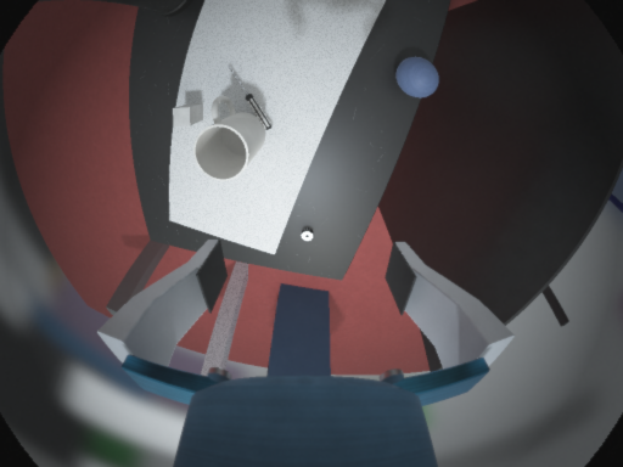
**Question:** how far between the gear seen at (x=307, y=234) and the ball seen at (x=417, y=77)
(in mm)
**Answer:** Close to 359 millimetres.

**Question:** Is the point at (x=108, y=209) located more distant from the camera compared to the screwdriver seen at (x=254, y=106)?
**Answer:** Yep.

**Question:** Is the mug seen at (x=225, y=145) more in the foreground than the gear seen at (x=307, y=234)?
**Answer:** Yep.

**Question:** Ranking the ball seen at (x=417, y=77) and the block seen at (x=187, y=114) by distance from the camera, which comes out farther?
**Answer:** It's the block.

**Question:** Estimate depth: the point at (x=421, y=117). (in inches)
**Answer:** It's about 26.8 inches away.

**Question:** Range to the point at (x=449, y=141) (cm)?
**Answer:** The depth is 51.7 centimetres.

